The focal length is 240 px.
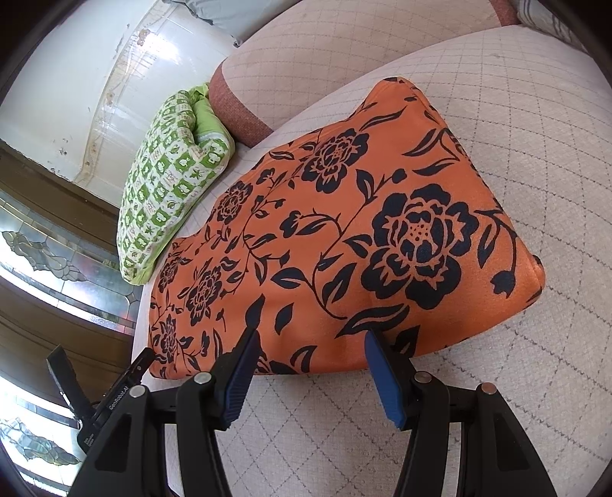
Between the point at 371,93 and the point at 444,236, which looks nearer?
the point at 444,236

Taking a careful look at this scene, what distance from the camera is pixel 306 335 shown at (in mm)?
149

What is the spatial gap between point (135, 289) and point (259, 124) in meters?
0.97

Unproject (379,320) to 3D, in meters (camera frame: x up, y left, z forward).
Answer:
(-0.029, -0.039, 0.128)

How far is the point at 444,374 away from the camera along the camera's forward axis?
0.11 meters

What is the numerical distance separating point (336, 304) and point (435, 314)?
0.198 feet

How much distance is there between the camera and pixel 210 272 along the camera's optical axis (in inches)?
10.94

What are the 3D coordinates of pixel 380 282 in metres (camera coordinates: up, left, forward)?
(-0.008, -0.040, 0.133)

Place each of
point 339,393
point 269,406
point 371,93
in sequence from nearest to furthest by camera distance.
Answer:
1. point 339,393
2. point 269,406
3. point 371,93

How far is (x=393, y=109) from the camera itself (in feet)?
0.53

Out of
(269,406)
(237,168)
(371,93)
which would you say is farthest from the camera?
(237,168)

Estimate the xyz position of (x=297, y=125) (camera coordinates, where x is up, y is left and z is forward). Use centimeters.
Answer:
(25.3, 2.4, 36.0)

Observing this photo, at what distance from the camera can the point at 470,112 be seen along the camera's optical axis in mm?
151

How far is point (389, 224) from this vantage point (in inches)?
5.45

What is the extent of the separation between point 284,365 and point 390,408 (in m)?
0.09

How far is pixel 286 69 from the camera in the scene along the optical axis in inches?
13.34

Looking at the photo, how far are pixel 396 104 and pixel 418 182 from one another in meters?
0.10

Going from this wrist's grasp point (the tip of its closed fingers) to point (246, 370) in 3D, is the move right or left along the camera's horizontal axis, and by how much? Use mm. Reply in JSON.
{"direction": "left", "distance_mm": 30}

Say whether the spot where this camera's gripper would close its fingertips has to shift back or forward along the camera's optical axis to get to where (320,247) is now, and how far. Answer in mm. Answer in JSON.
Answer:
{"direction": "forward", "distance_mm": 42}

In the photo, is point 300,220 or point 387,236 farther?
point 300,220

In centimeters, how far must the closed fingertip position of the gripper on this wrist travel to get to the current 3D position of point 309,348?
2.1

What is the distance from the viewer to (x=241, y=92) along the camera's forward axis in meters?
0.38

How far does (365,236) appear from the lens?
0.15 meters

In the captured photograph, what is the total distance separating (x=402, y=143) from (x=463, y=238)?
0.284ft

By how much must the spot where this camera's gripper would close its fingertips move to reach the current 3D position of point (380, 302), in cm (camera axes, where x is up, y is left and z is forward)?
(1.8, -3.9, 0.0)

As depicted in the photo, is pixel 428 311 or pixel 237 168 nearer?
pixel 428 311
